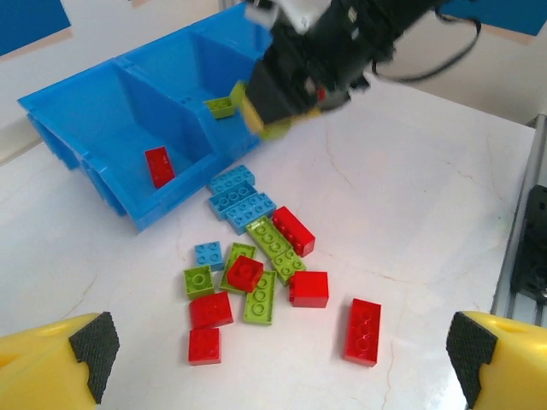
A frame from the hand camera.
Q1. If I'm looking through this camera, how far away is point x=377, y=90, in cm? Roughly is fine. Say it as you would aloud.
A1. Sixty-seven centimetres

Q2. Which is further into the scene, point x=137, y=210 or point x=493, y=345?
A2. Point x=137, y=210

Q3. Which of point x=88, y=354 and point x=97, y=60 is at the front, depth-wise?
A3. Point x=88, y=354

